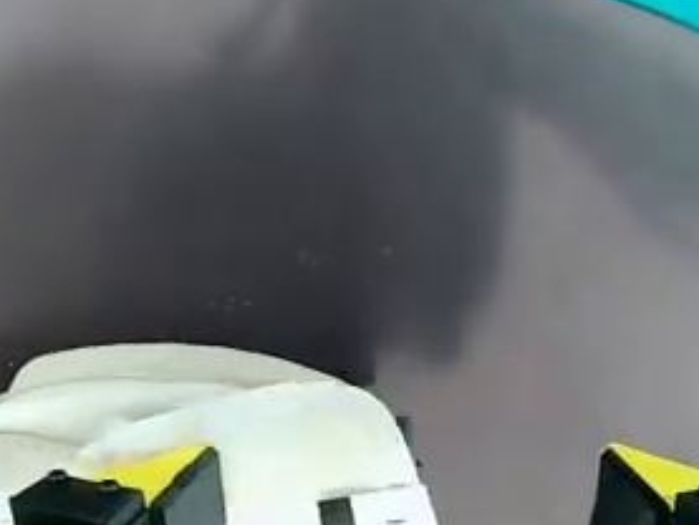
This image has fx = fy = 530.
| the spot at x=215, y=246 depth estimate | 0.177 metres |
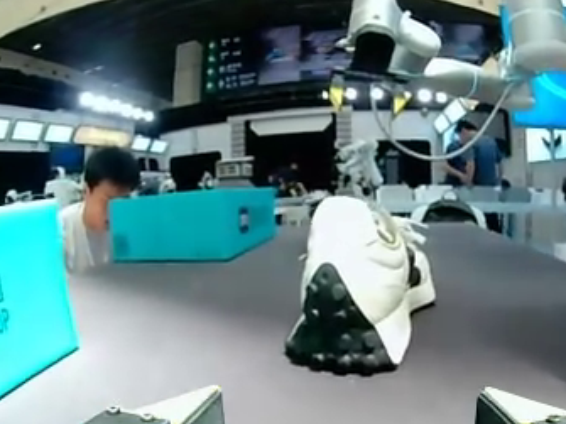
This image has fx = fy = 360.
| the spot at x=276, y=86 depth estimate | 6.084 metres |
